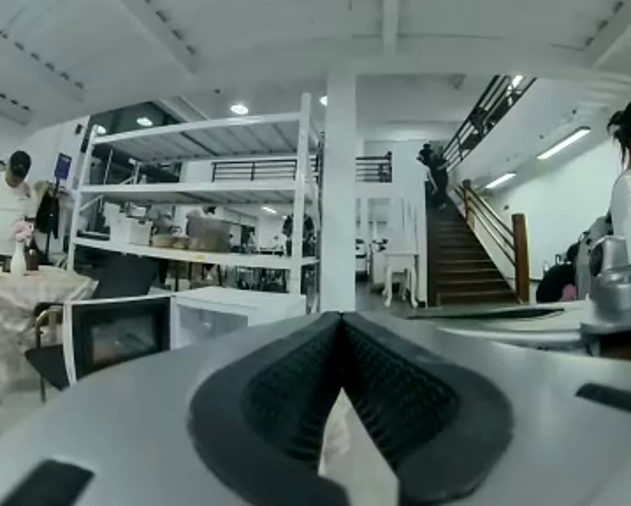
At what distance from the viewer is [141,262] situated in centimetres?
137.9

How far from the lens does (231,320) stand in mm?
1129

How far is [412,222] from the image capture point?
3564 mm

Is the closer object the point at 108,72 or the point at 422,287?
the point at 108,72

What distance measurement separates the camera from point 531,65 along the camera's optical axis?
1.45m

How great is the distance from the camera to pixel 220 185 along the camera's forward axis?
1.45 metres

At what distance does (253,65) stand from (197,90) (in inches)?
26.86

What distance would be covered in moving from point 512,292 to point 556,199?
1910 millimetres

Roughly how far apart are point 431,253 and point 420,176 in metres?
1.10

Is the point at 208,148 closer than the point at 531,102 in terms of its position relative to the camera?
Yes

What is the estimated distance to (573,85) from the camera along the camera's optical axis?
5.833 feet

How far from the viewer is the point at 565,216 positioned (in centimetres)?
327.8

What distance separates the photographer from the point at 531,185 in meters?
4.02

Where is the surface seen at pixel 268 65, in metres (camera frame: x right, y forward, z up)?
(-0.440, 1.880, 1.569)

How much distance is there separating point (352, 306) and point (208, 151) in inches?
64.98

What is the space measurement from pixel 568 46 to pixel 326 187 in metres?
2.58

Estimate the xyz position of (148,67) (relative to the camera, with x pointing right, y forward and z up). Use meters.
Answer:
(-1.811, 2.087, 1.811)

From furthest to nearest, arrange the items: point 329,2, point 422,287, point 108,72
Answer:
1. point 422,287
2. point 108,72
3. point 329,2

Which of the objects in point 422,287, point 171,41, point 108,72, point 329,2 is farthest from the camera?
point 422,287

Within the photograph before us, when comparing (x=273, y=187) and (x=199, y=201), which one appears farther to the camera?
(x=199, y=201)

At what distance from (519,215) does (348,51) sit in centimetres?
319.2

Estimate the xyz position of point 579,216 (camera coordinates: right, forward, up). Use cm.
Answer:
(402.0, 297.8, 30.6)

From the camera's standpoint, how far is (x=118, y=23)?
4.732ft
